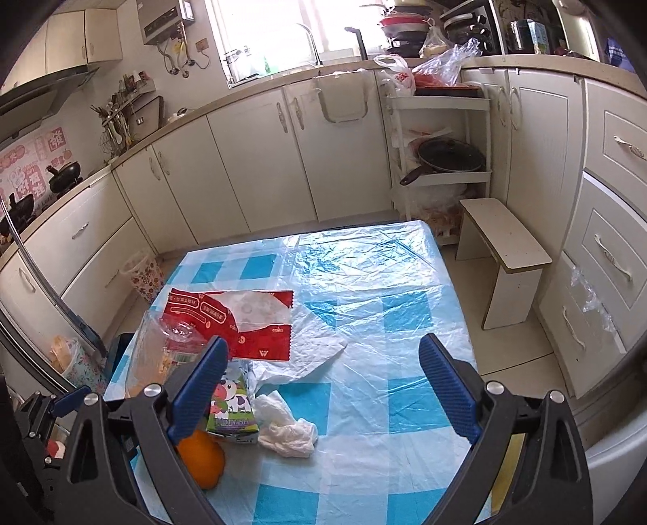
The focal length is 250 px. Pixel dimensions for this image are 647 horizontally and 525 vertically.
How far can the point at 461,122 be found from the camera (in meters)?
0.766

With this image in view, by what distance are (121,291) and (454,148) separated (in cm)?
173.8

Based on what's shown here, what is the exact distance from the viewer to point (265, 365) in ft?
0.784

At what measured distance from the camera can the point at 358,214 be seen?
112.7cm

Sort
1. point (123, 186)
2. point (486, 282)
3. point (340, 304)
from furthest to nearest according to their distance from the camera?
1. point (123, 186)
2. point (486, 282)
3. point (340, 304)

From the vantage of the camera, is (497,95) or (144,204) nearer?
(497,95)

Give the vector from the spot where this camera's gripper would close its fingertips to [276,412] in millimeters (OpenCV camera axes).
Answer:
(-43, 88, 62)

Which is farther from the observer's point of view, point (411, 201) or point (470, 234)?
point (411, 201)

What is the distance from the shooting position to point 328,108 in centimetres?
73.4

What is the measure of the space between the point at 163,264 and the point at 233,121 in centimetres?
99.9

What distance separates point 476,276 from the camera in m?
0.791

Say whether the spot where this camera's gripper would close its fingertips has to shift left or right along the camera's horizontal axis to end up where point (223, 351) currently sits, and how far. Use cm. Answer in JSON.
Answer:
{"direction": "left", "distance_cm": 4.7}

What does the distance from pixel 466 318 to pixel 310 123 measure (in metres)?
0.905

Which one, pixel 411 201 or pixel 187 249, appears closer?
pixel 411 201

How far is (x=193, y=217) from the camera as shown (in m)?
1.188

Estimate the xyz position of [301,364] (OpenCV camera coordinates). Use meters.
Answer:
(-0.023, 0.095, 0.239)

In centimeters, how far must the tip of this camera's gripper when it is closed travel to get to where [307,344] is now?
13.5

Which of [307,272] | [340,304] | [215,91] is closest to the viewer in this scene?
[340,304]

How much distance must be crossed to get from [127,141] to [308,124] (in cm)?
135.7

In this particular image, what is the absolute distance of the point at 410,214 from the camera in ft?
2.888

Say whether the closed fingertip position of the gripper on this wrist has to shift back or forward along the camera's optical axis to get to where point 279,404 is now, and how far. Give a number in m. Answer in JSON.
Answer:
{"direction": "forward", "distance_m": 0.068}

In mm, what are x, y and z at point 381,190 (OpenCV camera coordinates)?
(254, -353, 1041)

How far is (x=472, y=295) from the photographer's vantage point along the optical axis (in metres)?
0.736

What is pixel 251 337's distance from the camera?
0.207m

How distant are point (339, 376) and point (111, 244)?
141.8 cm

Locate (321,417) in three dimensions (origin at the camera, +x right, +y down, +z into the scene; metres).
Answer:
(-0.002, 0.133, 0.197)

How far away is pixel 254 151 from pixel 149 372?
39.25 inches
